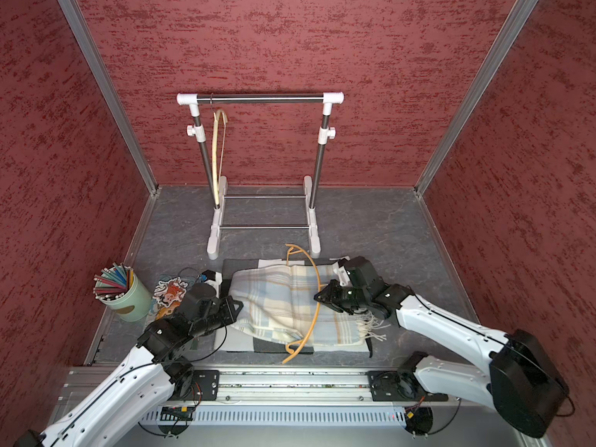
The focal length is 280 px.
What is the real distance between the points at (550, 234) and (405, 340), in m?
0.461
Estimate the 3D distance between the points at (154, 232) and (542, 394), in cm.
110.7
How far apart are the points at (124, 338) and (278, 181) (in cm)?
80.8
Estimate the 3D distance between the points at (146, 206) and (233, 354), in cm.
74.7
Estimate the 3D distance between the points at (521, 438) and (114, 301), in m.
1.087
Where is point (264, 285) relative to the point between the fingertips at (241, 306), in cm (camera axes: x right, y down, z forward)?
6.4, -3.8, 8.5
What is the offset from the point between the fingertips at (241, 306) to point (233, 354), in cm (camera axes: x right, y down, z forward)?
-2.4, 14.2, 1.5
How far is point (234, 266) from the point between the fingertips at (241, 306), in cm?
20.9
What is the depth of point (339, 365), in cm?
79.6
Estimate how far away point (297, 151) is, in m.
1.123
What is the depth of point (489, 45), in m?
0.828
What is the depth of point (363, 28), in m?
0.789
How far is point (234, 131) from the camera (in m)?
1.050
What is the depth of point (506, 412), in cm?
44.2
